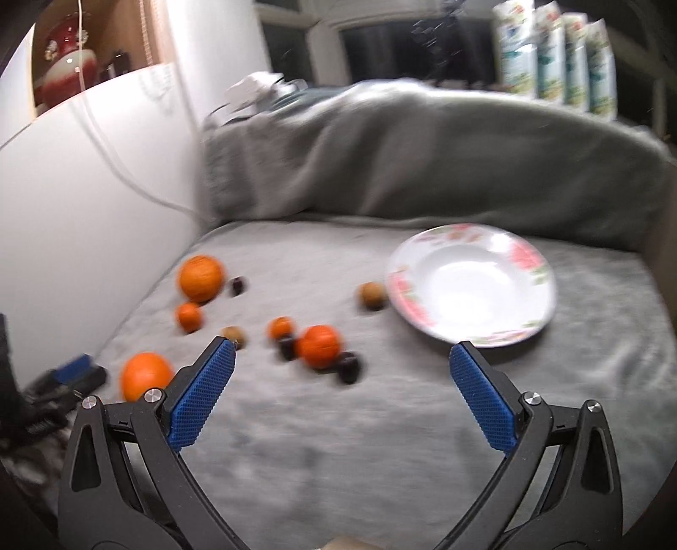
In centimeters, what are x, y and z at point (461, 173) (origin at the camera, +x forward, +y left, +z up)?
(30.0, -15.9, 12.3)

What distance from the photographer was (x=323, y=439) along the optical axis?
17.2cm

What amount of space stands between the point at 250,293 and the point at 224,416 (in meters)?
0.171

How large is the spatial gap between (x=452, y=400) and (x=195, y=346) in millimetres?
281

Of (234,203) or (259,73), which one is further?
(234,203)

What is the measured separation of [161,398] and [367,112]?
35.4 cm

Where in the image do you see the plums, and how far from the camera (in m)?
(348, 367), 0.205 m

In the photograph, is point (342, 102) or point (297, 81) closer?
point (342, 102)

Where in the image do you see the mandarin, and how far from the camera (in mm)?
(320, 346), 215 mm

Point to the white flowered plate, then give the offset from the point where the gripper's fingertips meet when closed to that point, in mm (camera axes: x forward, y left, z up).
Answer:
[472, 284], offset (135, -146, 17)

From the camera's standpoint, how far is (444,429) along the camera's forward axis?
0.158 m

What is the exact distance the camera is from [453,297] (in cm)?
25.8

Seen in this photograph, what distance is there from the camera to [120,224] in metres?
0.322

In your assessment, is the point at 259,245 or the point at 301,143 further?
the point at 259,245

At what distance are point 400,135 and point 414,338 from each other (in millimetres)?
249

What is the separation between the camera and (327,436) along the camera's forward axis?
0.568ft

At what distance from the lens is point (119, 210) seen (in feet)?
1.039

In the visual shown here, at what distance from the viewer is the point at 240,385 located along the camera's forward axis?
222 mm

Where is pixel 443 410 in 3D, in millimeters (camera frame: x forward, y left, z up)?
(171, -81, -113)

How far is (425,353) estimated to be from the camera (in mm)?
218
